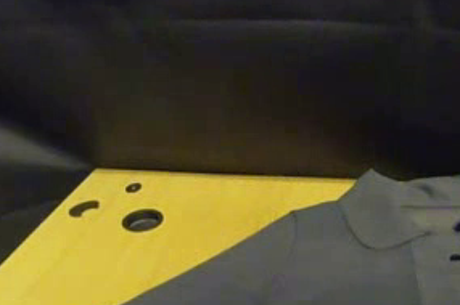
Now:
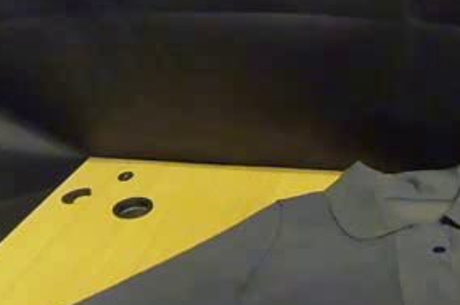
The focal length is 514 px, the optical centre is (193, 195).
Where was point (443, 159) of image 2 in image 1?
[455, 166]
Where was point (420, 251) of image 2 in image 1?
[437, 259]
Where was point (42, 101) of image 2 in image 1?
[47, 113]
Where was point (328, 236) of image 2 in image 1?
[344, 246]
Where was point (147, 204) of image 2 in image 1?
[157, 216]
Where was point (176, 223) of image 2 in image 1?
[188, 236]
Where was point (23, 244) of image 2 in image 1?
[31, 258]
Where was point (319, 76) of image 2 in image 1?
[331, 83]
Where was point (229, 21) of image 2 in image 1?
[239, 29]
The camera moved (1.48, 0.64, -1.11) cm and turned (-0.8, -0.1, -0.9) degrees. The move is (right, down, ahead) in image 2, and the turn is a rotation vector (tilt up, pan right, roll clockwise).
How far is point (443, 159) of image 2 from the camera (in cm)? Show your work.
In image 1: (455, 166)
Lens distortion: too large to triangulate
Depth by eye ≈ 60.1 cm
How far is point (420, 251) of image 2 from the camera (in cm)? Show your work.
In image 1: (437, 259)
Lens distortion: too large to triangulate
Depth by eye ≈ 50.8 cm
